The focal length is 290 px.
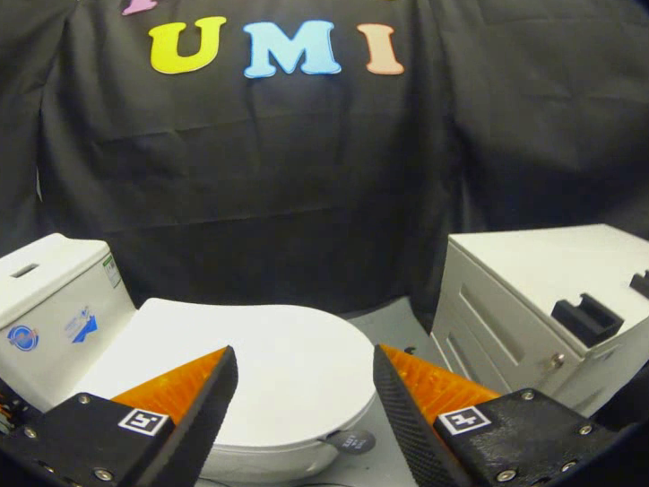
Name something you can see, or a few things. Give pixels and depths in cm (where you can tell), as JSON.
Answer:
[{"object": "white cabinet", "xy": [556, 306], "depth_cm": 20.8}, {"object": "small dark round tag", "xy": [351, 440]}]

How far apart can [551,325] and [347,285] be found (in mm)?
1002

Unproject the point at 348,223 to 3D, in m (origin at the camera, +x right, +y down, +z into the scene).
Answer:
(0.091, -0.086, 1.116)

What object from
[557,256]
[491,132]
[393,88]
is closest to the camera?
[557,256]

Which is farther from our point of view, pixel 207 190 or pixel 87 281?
pixel 207 190

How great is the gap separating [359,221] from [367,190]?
142mm

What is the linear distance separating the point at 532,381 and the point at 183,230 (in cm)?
108.2

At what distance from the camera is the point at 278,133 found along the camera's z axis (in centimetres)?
96.2

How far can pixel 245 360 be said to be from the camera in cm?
39.1

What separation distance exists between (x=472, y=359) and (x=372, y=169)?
0.88 metres

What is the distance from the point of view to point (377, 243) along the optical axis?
1.18 m

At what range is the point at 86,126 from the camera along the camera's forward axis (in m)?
0.76

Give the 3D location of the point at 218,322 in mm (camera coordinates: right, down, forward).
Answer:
(-186, 163, 480)

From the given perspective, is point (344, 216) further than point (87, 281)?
Yes

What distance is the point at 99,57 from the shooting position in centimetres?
67.9

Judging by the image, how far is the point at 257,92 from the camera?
2.970ft

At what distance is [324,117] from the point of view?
0.98 meters

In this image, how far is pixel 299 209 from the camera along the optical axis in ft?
3.45
